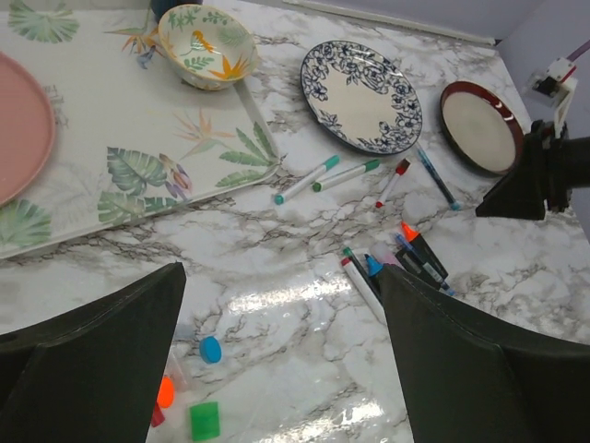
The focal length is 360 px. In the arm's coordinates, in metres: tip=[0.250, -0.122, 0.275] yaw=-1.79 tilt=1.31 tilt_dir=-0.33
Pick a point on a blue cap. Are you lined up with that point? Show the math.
Blue cap: at (209, 348)
Spot straight below the gripper: (202, 338)
Offset right in the picture ≈ 0.007 m
Offset up in the picture ≈ -0.010 m
Picture right, in the arm's axes = (cos(yaw), sin(yaw)) = (cos(-1.79), sin(-1.79)) = (-0.217, -0.976)
Picture up, in the arm's axes = (-sin(yaw), cos(yaw)) = (0.976, -0.217)
Move = offset right × picture right + offset up × picture up = 0.007 × (-0.217, -0.976) + (-0.010) × (0.976, -0.217) = (-0.011, -0.005) m
Goal = tip + move = (0.250, -0.122) + (-0.011, -0.005) = (0.239, -0.127) m
Distance to move = √((-0.011)² + (-0.005)²) = 0.012 m
Lined up (within 0.02 m)? 0.012 < 0.02, so yes
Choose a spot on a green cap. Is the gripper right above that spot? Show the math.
Green cap: at (206, 413)
Spot straight below the gripper: (202, 338)
Offset right in the picture ≈ 0.012 m
Offset up in the picture ≈ -0.067 m
Picture right, in the arm's axes = (cos(yaw), sin(yaw)) = (cos(-1.79), sin(-1.79)) = (-0.217, -0.976)
Picture up, in the arm's axes = (-sin(yaw), cos(yaw)) = (0.976, -0.217)
Move = offset right × picture right + offset up × picture up = 0.012 × (-0.217, -0.976) + (-0.067) × (0.976, -0.217) = (-0.068, 0.003) m
Goal = tip + move = (0.250, -0.122) + (-0.068, 0.003) = (0.182, -0.119) m
Distance to move = √((-0.068)² + 0.003²) = 0.068 m
Lined up (within 0.02 m)? 0.068 ≥ 0.02, so no
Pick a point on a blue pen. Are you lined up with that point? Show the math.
Blue pen: at (427, 267)
Spot straight below the gripper: (202, 338)
Offset right in the picture ≈ 0.294 m
Offset up in the picture ≈ 0.105 m
Picture right, in the arm's axes = (cos(yaw), sin(yaw)) = (cos(-1.79), sin(-1.79)) = (-0.217, -0.976)
Picture up, in the arm's axes = (-sin(yaw), cos(yaw)) = (0.976, -0.217)
Move = offset right × picture right + offset up × picture up = 0.294 × (-0.217, -0.976) + 0.105 × (0.976, -0.217) = (0.039, -0.310) m
Goal = tip + move = (0.250, -0.122) + (0.039, -0.310) = (0.289, -0.432) m
Distance to move = √(0.039² + (-0.310)²) = 0.312 m
Lined up (within 0.02 m)? 0.312 ≥ 0.02, so no
